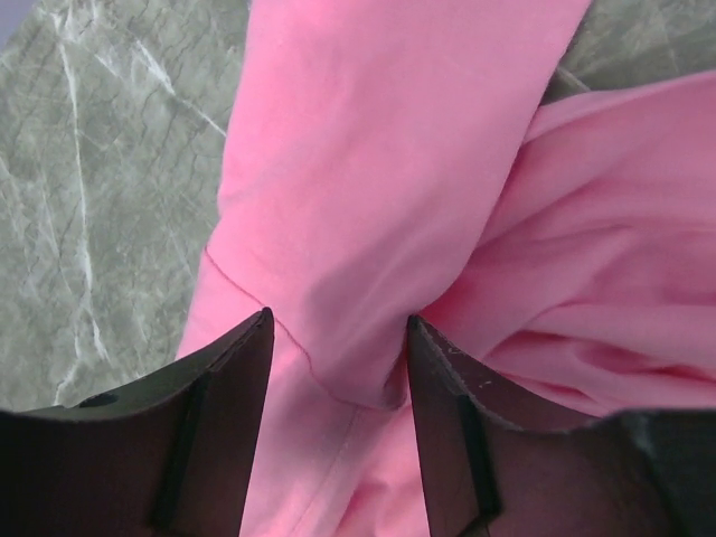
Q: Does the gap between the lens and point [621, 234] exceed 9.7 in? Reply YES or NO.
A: NO.
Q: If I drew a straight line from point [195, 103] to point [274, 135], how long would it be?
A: 2.3 in.
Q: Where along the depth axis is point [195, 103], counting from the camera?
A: 8.0 in.
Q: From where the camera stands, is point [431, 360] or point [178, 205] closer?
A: Point [431, 360].
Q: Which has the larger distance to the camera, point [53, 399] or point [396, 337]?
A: Point [53, 399].
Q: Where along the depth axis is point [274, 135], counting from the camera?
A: 6.7 in.
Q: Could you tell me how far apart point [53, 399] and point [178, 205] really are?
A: 5.7 in.
